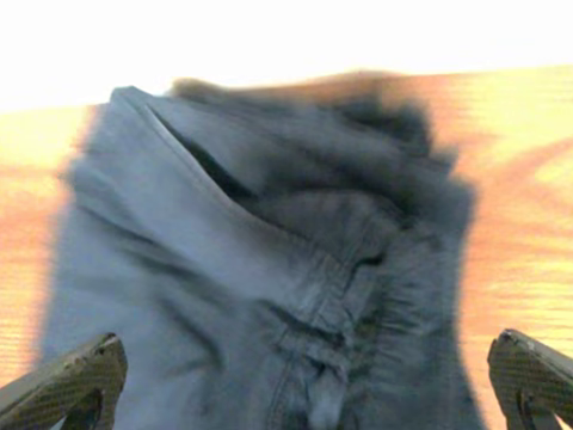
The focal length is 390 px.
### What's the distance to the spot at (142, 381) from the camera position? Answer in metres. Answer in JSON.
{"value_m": 0.205}

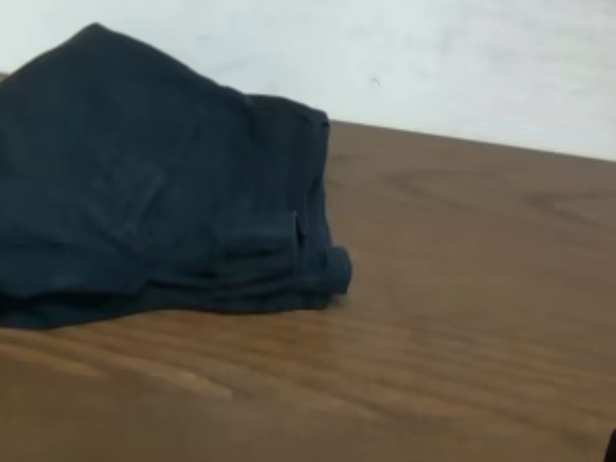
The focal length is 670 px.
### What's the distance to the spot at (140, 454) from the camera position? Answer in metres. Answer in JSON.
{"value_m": 0.287}

